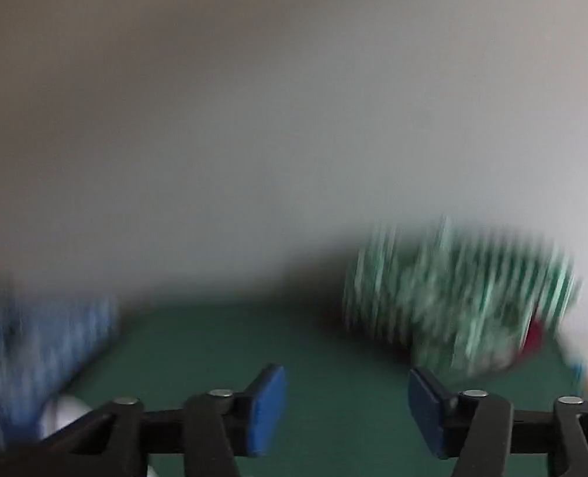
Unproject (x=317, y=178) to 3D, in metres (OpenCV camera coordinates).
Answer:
(0.041, -0.106, 0.762)

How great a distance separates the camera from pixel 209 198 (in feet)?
2.729

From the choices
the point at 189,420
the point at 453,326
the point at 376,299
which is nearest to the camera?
the point at 189,420

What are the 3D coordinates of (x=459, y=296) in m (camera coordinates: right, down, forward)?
(0.232, 0.081, 0.572)

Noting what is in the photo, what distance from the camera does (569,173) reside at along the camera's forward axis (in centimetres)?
63.1

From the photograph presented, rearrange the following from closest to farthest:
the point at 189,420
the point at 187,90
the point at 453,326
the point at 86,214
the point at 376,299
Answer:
the point at 189,420 < the point at 453,326 < the point at 376,299 < the point at 187,90 < the point at 86,214

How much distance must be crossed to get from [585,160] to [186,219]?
764 millimetres

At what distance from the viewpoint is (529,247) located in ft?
1.926

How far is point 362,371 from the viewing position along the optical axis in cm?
59.7

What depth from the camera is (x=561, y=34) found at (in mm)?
552

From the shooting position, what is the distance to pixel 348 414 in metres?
0.519

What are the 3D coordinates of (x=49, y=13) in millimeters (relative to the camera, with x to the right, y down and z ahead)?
(-557, -502, 754)

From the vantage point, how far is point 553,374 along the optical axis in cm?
48.8

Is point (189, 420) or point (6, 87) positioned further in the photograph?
point (6, 87)

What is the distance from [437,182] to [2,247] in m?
1.169

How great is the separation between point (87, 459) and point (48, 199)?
106.4cm

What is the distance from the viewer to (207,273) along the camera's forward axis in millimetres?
898

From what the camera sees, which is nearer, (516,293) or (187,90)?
(516,293)

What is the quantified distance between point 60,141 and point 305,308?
67.0 cm

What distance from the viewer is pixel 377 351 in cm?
63.4

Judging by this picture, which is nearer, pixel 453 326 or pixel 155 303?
pixel 453 326

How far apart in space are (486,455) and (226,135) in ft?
2.505

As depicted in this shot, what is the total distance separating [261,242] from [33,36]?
0.728 meters
